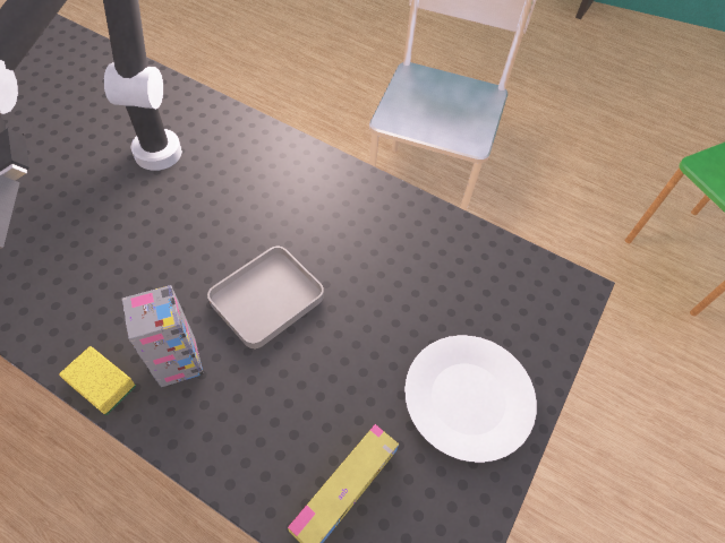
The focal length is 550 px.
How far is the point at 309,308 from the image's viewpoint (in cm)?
100.1

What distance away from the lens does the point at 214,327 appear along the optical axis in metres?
0.980

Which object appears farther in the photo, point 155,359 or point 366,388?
point 366,388

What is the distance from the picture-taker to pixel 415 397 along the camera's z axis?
35.92 inches

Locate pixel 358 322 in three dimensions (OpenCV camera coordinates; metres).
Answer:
(-0.007, 0.093, 1.000)

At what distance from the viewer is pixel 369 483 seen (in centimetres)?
84.2

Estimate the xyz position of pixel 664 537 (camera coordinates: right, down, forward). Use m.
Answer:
(0.924, 0.817, 1.697)

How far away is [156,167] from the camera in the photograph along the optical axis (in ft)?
3.817

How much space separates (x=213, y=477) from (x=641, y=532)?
1468 millimetres

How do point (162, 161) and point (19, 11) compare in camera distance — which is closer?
point (19, 11)

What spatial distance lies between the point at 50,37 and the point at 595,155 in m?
2.230

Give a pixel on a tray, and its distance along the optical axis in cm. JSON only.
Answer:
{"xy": [265, 296], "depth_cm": 101.6}

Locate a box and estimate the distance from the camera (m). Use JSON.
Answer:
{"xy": [162, 335], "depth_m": 0.787}

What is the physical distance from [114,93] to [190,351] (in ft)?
1.702

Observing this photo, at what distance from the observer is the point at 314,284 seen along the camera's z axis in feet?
3.396

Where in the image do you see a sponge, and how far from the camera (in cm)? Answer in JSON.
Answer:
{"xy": [97, 380], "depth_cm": 88.1}

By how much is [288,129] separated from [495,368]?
70.2cm

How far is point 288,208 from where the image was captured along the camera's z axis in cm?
113.6

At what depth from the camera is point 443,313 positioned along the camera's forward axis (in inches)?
40.13

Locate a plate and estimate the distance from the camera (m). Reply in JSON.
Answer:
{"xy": [470, 398], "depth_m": 0.928}

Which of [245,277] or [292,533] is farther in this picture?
[245,277]
